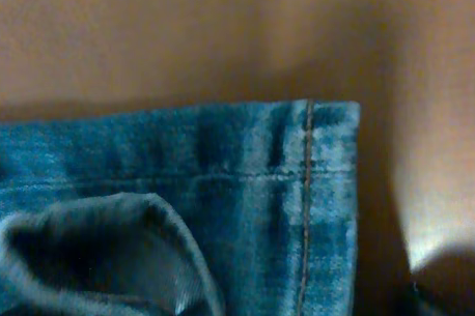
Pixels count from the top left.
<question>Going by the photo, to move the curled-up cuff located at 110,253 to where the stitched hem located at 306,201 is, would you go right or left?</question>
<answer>Right</answer>
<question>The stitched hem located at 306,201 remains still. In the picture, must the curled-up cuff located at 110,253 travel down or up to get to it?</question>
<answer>Up</answer>
